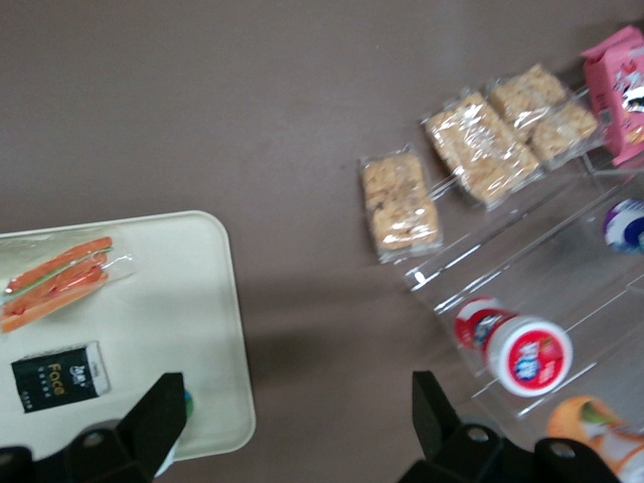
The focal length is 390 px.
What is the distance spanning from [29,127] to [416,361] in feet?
1.566

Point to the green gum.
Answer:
[185, 405]

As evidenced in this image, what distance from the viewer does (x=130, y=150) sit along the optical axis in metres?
0.396

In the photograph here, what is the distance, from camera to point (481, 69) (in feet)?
1.382

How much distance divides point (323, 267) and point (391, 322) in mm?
100

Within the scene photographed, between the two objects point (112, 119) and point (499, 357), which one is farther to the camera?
point (112, 119)

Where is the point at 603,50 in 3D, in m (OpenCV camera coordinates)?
(0.267, -0.185, 0.370)

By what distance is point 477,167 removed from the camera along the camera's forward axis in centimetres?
39.3

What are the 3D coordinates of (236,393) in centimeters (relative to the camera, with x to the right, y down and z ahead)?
(-9.9, 16.7, 42.5)

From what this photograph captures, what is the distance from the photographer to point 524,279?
44.5 cm

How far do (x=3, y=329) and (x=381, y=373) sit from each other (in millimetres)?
355

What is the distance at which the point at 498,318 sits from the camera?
29.6cm

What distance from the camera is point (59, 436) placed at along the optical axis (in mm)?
413

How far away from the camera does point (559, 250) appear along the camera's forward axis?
447mm

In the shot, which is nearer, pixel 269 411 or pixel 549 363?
pixel 549 363

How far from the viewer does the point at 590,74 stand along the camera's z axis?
0.388 m

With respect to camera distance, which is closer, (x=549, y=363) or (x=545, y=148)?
(x=549, y=363)

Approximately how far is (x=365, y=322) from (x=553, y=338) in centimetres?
20.1

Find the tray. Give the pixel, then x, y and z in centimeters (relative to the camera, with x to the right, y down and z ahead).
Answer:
(191, 302), at (-14.4, 6.4, 41.3)
